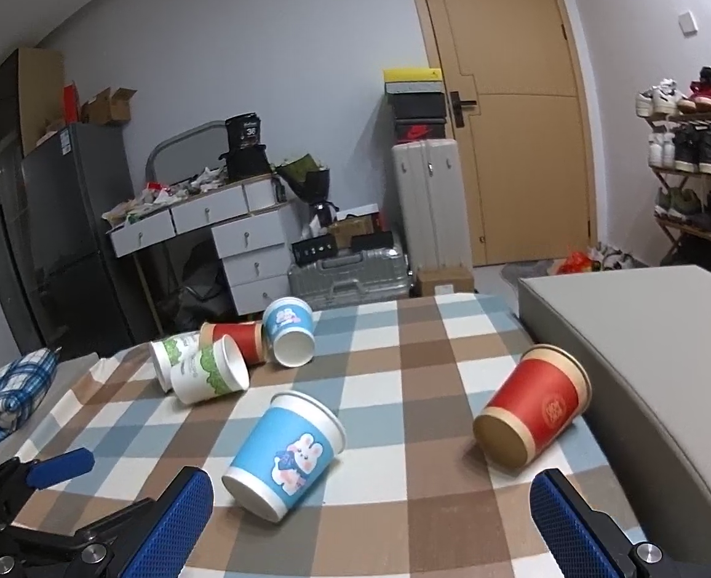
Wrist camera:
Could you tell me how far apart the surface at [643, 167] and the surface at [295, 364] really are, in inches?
79.2 inches
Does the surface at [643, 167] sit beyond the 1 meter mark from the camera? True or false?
true
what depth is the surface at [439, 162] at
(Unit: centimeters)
155.7 centimeters
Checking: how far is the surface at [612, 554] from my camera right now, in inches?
2.0 inches
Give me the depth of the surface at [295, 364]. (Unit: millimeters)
476 millimeters
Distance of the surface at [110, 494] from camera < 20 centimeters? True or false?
false
